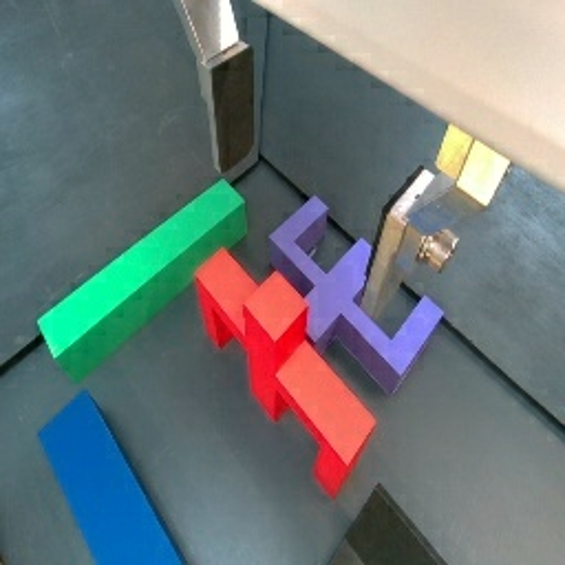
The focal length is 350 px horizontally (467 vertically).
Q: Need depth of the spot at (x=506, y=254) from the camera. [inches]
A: 11.3in
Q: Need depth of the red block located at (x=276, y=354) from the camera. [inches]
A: 8.6in
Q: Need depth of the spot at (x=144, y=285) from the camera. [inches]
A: 12.1in
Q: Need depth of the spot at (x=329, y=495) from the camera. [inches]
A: 10.2in
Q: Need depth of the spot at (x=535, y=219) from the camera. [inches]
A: 10.4in
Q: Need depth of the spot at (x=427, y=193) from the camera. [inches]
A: 4.2in
